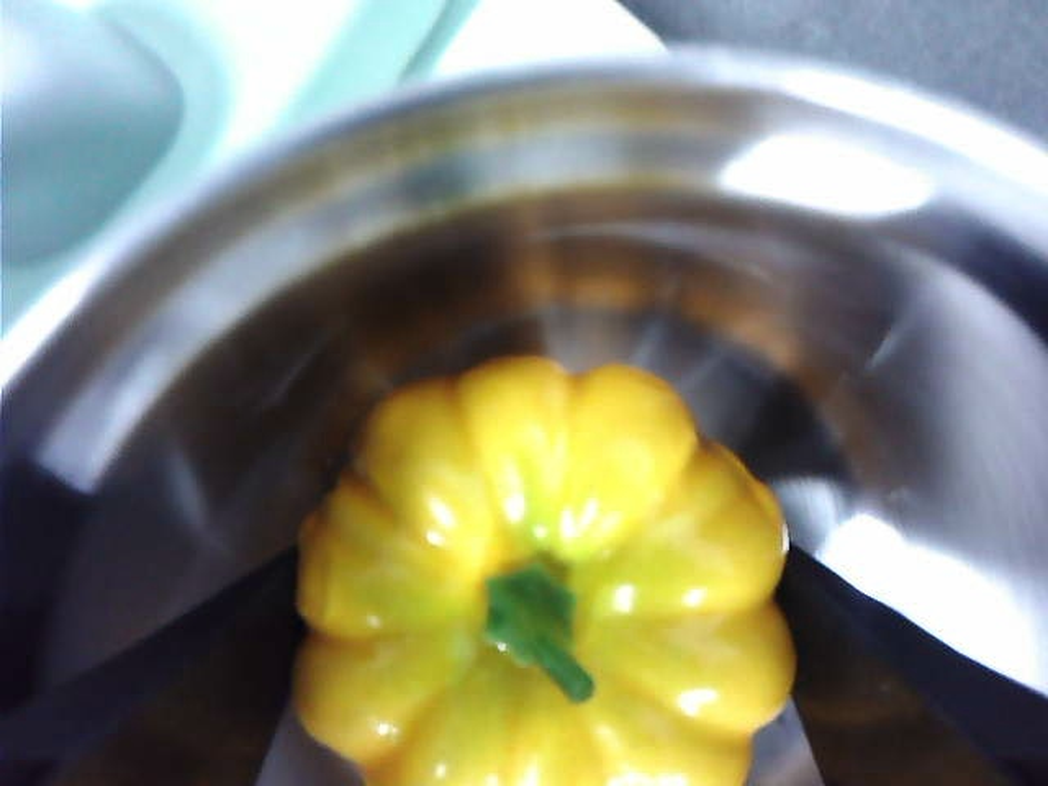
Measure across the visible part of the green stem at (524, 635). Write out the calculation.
Actual size ≈ 1.0 cm
Edge pixels: (492, 643), (571, 624)
Size in pixels = √((571 − 492)² + (643 − 624)²) = 81 px
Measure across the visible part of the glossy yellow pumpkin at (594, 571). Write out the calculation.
Actual size ≈ 6.4 cm
Edge pixels: (300, 571), (780, 571)
Size in pixels = 780 − 300 = 480 px
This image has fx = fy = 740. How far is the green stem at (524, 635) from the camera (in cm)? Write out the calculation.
Depth = focal length × actual size ÷ size in pixels = 740 × 1.0 ÷ 81 = 9.1 cm
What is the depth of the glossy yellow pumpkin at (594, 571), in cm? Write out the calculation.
Depth = focal length × actual size ÷ size in pixels = 740 × 6.4 ÷ 480 = 9.9 cm
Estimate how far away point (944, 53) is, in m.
0.194
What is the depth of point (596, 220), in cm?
12.8
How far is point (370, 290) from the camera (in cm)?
12.1
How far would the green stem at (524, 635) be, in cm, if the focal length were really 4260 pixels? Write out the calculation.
Depth = focal length × actual size ÷ size in pixels = 4260 × 1.0 ÷ 81 = 52.6 cm
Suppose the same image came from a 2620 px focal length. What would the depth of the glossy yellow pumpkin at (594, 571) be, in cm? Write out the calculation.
Depth = focal length × actual size ÷ size in pixels = 2620 × 6.4 ÷ 480 = 34.9 cm
